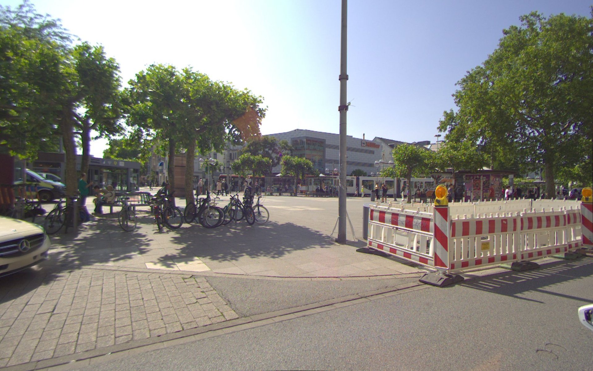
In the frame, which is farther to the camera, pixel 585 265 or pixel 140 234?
pixel 140 234

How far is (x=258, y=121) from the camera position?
12.4m

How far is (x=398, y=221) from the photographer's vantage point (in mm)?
6458

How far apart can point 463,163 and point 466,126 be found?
979 cm

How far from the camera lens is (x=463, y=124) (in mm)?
32599

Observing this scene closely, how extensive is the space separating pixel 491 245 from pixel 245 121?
8327 millimetres

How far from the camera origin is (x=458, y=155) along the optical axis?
72.0 ft

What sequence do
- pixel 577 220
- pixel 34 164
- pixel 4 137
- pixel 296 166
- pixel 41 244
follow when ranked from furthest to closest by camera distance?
pixel 296 166, pixel 34 164, pixel 4 137, pixel 577 220, pixel 41 244

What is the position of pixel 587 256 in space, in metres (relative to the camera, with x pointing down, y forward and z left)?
(1.57, 7.19, -6.82)

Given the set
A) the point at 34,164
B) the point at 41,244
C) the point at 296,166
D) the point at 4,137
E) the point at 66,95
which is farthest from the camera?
the point at 296,166

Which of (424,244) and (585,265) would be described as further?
(424,244)

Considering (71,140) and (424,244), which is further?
(71,140)

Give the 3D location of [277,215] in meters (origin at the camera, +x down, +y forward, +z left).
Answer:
(1.13, 12.70, 0.89)

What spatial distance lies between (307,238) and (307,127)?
68984mm

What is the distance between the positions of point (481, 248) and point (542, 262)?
1883mm

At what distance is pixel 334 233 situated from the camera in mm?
9177

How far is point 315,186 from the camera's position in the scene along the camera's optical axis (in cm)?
4259

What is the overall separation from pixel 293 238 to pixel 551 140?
2969 centimetres

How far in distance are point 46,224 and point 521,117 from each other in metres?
42.4

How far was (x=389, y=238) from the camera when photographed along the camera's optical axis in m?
7.69

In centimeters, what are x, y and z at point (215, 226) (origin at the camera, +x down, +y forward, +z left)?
(120, 979, 269)

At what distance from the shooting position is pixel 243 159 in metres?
42.3

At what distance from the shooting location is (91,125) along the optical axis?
586 inches
